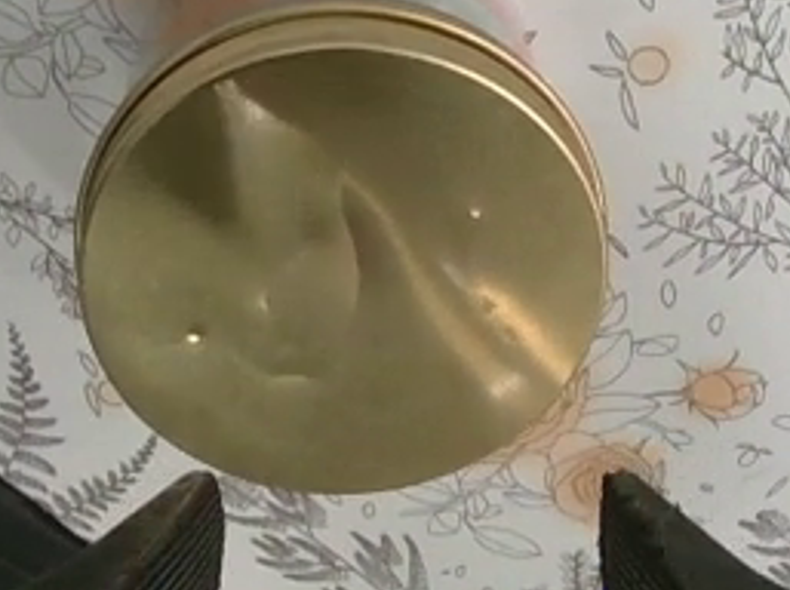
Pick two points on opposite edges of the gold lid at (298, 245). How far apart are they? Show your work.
Real size ≈ 7.9 cm
Edges: (78, 245), (604, 245)
Size in the image = 604 - 78 = 526 px
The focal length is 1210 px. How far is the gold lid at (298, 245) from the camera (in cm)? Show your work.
Distance = focal length · real size / size in the image = 1210 · 7.9 / 526 = 18.2 cm
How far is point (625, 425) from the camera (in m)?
0.300
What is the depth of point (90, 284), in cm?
18.3
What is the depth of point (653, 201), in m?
0.263
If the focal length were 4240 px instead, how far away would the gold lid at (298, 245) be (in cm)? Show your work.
Distance = focal length · real size / size in the image = 4240 · 7.9 / 526 = 63.7 cm
